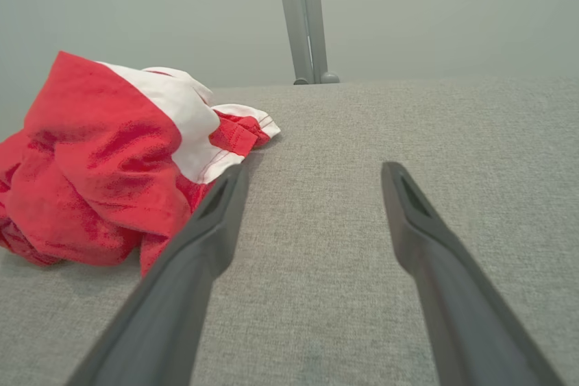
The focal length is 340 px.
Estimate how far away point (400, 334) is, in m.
0.161
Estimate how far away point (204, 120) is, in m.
0.226
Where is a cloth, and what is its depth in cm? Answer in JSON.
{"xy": [113, 162], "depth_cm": 17.9}
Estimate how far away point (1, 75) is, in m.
0.865
